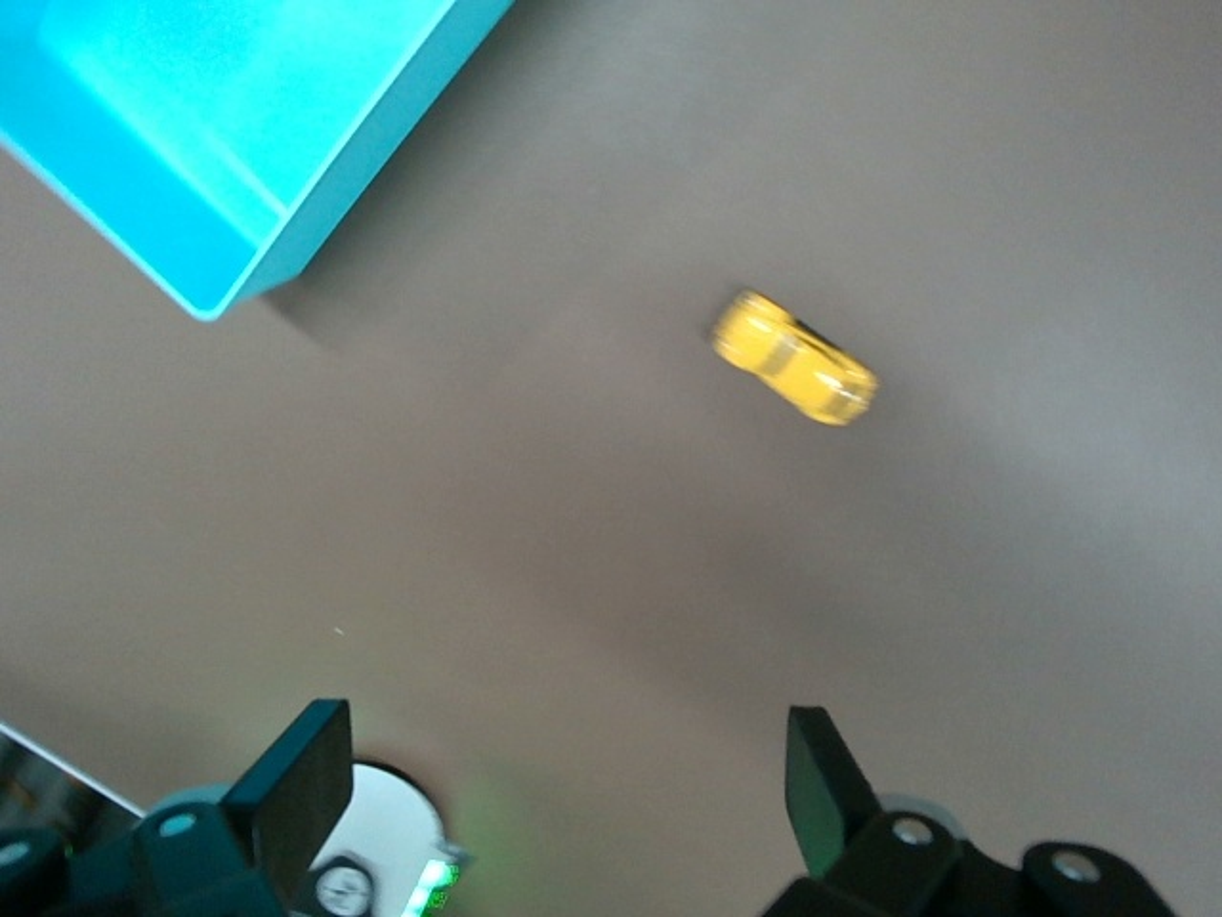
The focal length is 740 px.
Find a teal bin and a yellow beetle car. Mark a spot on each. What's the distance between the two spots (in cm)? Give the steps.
Teal bin: at (214, 132), depth: about 49.7 cm
Yellow beetle car: at (760, 339), depth: about 47.9 cm
Gap in the image plane: about 39.3 cm
Depth gap = 49.7 - 47.9 = 1.8 cm
Straight-line distance = sqrt(gap in the image plane^2 + depth gap^2) = sqrt(39.3^2 + 1.8^2) = 39.3 cm
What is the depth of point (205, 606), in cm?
64.8
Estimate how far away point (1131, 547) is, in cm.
52.8
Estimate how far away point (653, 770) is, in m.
0.656
